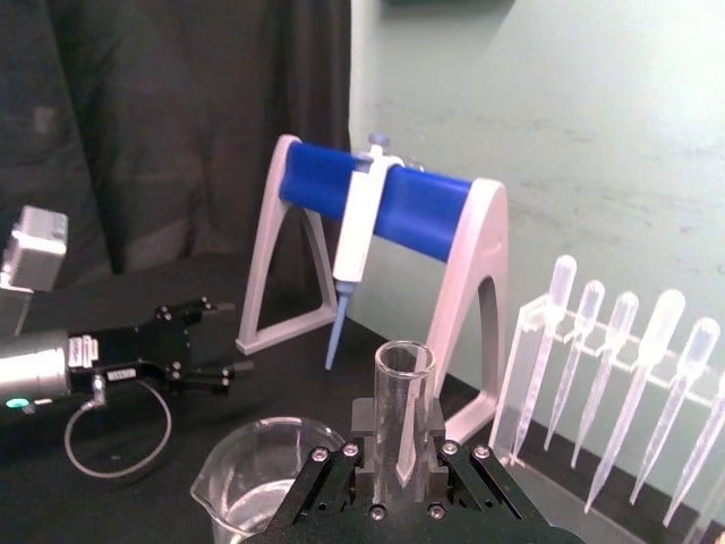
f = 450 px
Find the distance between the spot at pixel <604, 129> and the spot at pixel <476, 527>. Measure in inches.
approximately 26.7 inches
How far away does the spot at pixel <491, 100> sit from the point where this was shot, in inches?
approximately 29.1 inches
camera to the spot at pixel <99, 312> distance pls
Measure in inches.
approximately 26.0 inches
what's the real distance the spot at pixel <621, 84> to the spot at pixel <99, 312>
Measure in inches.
approximately 32.1 inches
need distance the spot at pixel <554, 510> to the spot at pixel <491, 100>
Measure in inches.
approximately 24.0 inches
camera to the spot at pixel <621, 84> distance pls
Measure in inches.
approximately 23.9 inches
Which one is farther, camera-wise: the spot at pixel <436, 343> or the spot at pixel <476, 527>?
the spot at pixel <436, 343>
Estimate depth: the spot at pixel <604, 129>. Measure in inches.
approximately 25.0 inches
